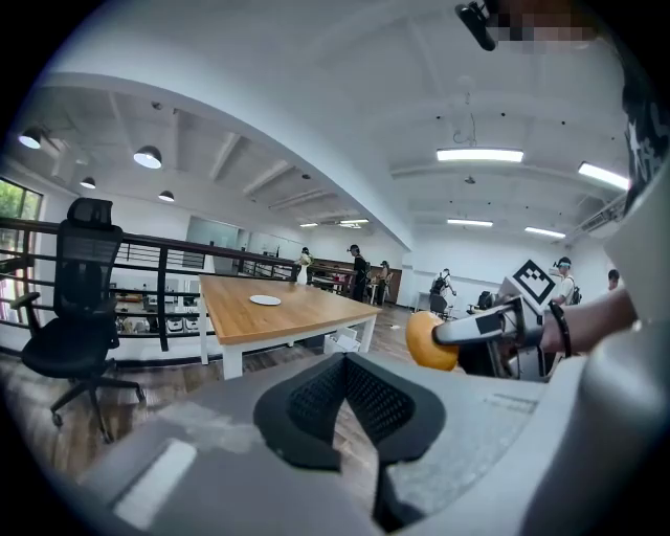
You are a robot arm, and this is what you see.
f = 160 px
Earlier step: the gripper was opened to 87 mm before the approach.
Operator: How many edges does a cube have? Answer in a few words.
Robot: Twelve edges
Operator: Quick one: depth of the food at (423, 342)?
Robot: 0.17 metres.
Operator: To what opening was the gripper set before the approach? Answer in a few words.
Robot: 87 mm
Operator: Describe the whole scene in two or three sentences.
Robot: A large white room with a wood-look floor has a wooden-topped table with white legs, a black office chair and a dark railing. In the foreground are black gripper fingers, and at the right an arm reaches in beside a gripper holding a rounded orange-yellow object. Several people are standing in the background.
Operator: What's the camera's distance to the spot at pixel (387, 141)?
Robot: 2.60 metres.
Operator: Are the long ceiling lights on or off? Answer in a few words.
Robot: They are on
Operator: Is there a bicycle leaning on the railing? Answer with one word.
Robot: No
